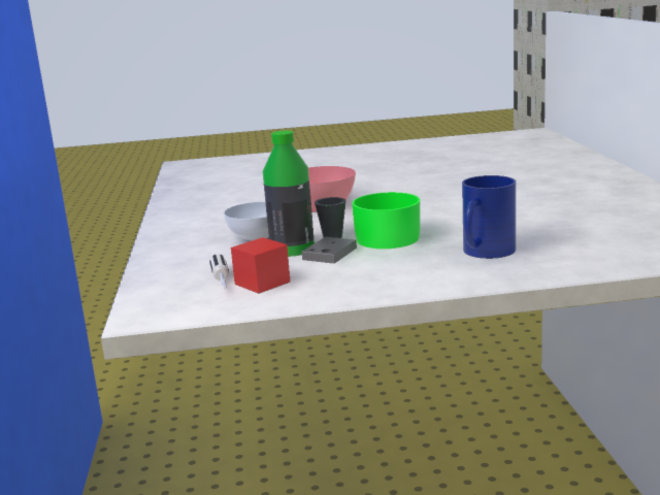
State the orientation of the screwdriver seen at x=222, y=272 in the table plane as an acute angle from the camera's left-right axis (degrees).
78 deg
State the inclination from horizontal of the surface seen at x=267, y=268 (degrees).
90 deg
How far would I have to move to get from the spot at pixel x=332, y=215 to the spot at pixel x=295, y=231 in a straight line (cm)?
7 centimeters
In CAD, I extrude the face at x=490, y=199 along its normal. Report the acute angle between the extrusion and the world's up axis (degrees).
90 deg
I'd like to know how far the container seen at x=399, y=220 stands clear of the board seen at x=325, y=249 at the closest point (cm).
1 centimeter
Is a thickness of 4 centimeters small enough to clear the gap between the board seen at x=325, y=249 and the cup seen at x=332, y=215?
no
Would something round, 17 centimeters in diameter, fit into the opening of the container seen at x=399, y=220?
no
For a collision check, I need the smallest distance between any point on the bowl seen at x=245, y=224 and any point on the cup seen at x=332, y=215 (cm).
5 centimeters
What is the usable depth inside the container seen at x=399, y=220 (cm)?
5 centimeters
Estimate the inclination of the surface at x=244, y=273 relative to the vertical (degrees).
0 deg
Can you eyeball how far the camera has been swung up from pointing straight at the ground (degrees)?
72 deg
